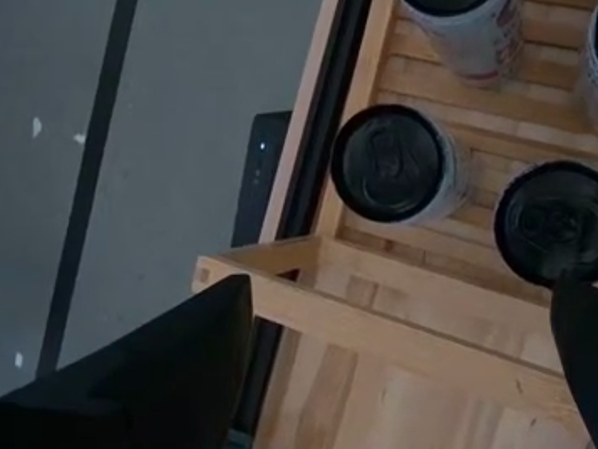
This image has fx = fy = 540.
Question: Which is nearer in depth, point (x=66, y=113) or point (x=587, y=330)? Reply in plain English.
Answer: Out of point (x=66, y=113) and point (x=587, y=330), closest to the camera is point (x=587, y=330).

Question: Let me know the depth of point (x=148, y=200). Reply in plain English.
Answer: Measured from the camera, point (x=148, y=200) is 1.49 m away.

Question: Can you measure point (x=166, y=270) to point (x=198, y=101)? Reply in plain English.
Answer: The estimated distance from point (x=198, y=101) to point (x=166, y=270) is 0.45 m.

Question: need distance point (x=66, y=113) to point (x=9, y=106)
Reply in plain English.
Answer: Point (x=9, y=106) lies at a distance from point (x=66, y=113) of about 0.22 m.

Question: I need to know which is nearer the camera, point (x=198, y=101) or point (x=320, y=205). Reply in plain English.
Answer: Of point (x=198, y=101) and point (x=320, y=205), nearest the camera position is point (x=320, y=205).

Question: What depth would a depth sensor at the camera report for point (x=9, y=106)? Reply in plain English.
Answer: Point (x=9, y=106) sits 1.70 m from the camera.

Question: Depth of point (x=166, y=270) from the viewer? Reply in plain English.
Answer: Along the camera's viewing axis, point (x=166, y=270) is 1.47 m out.

